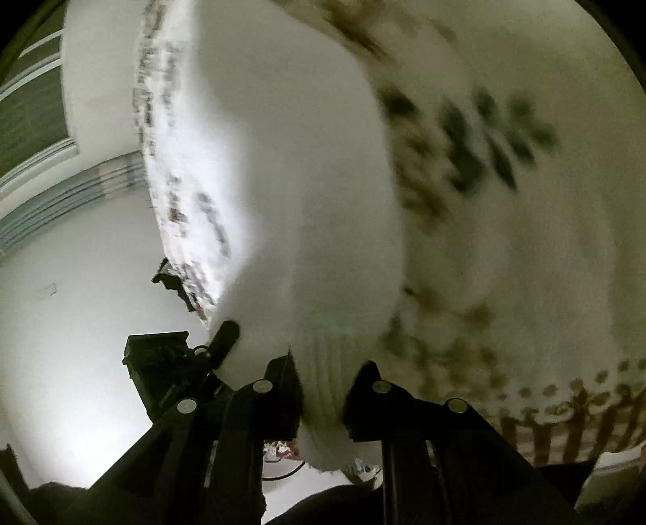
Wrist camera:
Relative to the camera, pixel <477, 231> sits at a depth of 4 inches.
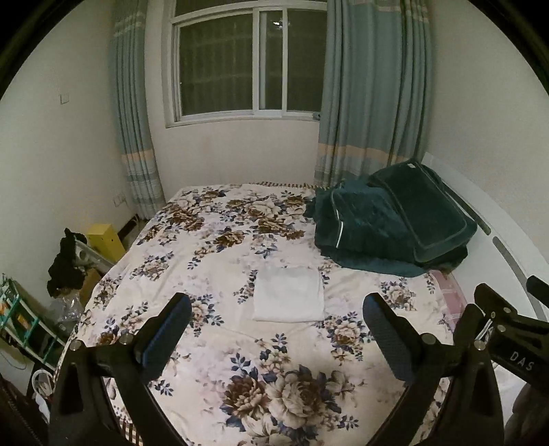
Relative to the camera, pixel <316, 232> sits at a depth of 40 inches.
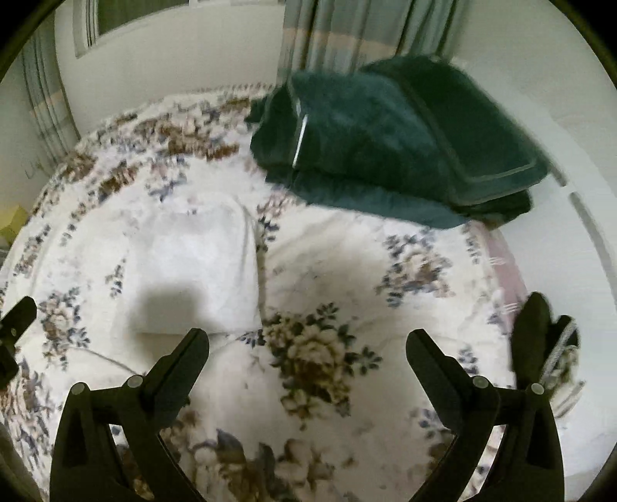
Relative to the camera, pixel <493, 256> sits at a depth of 22 inches.
